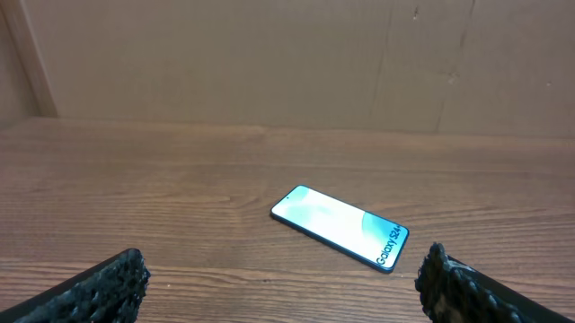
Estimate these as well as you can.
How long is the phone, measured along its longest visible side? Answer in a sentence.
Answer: In the real world, the longest dimension of the phone is about 157 mm.
